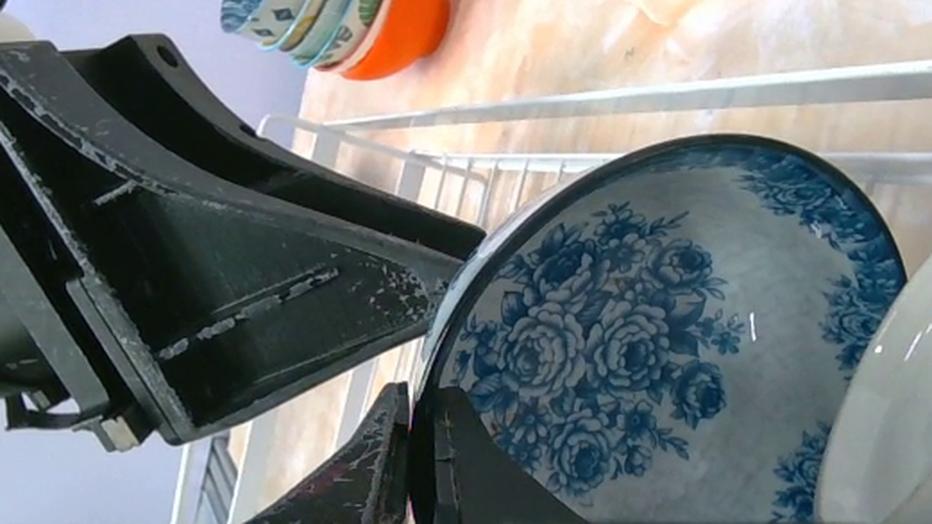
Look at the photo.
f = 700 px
- the dish rack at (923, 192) along-axis offset from fingertips: 7.8 centimetres
- the dish rack horizontal side vs hand: Right
- viewer distance to the blue-flowered bowl at (653, 338): 16.8 centimetres
